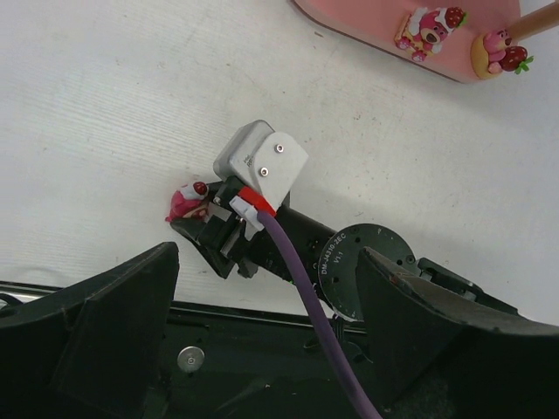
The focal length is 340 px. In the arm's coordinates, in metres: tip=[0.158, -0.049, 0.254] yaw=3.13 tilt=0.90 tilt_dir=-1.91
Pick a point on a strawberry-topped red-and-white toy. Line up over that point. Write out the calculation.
Strawberry-topped red-and-white toy: at (189, 204)
Spot straight below the gripper: (217, 230)
Offset right in the picture ≈ -0.009 m
Offset up in the picture ≈ 0.017 m
Picture right, in the arm's axes = (cos(yaw), sin(yaw)) = (cos(3.13), sin(3.13)) = (-1.000, 0.012)
Picture up, in the arm's axes = (-sin(yaw), cos(yaw)) = (-0.012, -1.000)
Move = offset right × picture right + offset up × picture up = -0.009 × (-1.000, 0.012) + 0.017 × (-0.012, -1.000) = (0.009, -0.017) m
New position = tip + move = (0.158, -0.049) + (0.009, -0.017) = (0.167, -0.066) m
Distance to move = √(0.009² + (-0.017)²) = 0.019 m
Lined up to begin with (within 0.02 m)? 0.019 < 0.02, so yes
